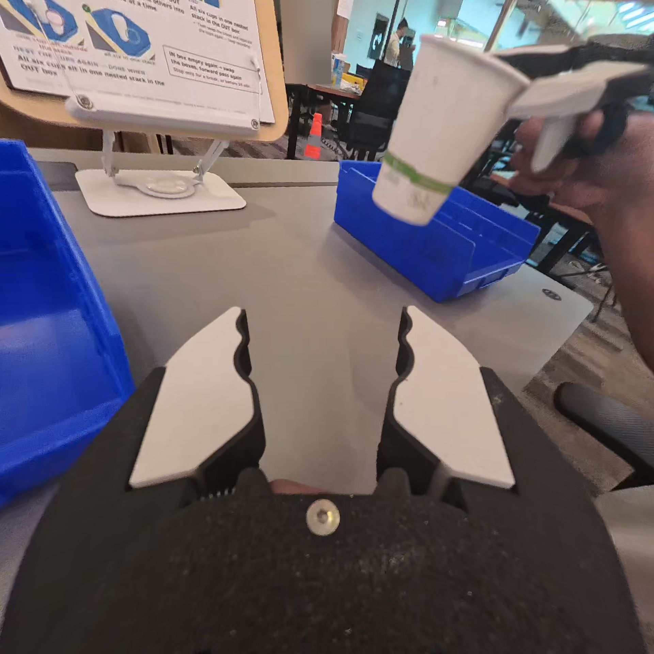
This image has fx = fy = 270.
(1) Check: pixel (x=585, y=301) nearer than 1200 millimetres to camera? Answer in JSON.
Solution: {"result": true}
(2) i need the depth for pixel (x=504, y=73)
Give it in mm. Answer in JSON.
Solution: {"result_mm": 169}
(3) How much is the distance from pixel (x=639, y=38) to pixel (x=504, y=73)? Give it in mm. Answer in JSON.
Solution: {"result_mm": 139}
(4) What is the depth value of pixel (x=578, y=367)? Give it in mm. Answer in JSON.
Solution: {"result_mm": 1624}
